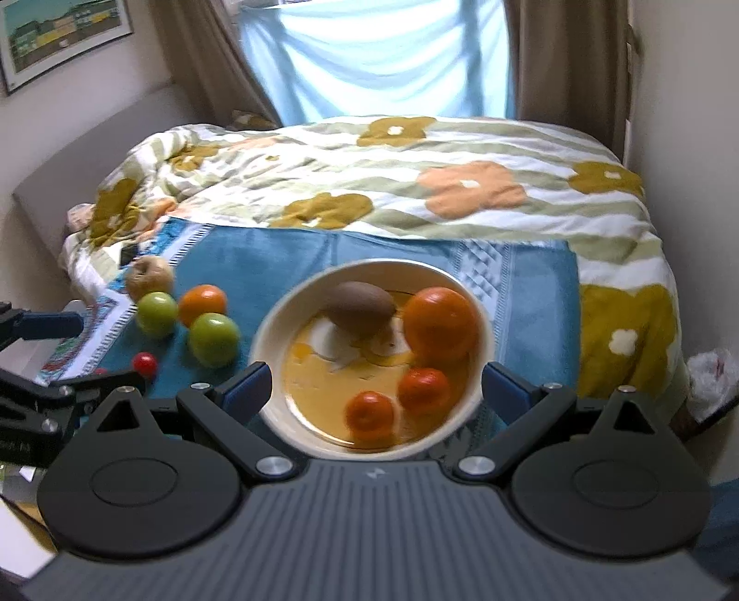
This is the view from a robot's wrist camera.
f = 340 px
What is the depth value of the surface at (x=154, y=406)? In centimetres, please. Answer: 8
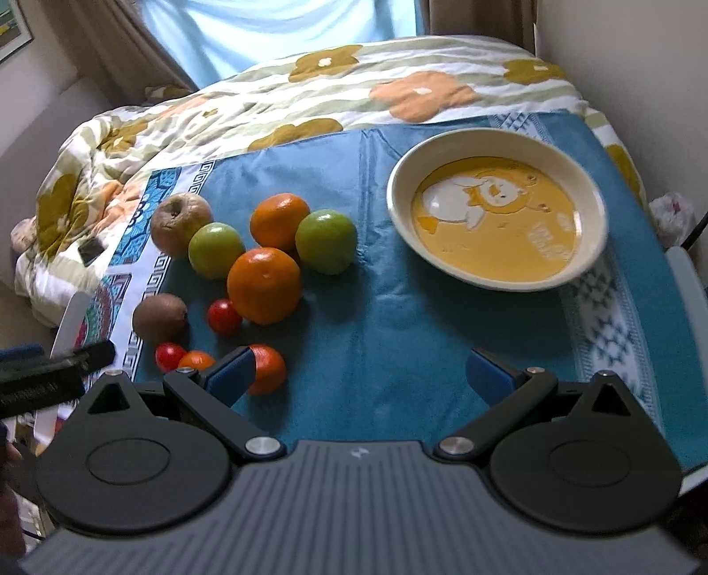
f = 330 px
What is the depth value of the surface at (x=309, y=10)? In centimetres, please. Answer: 118
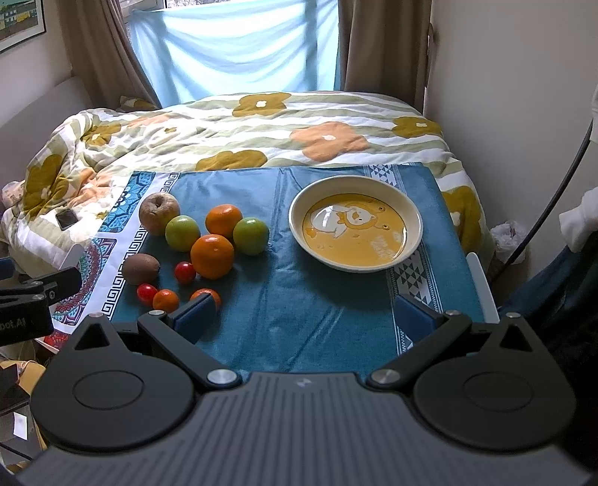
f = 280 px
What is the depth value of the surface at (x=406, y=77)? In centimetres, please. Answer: 139
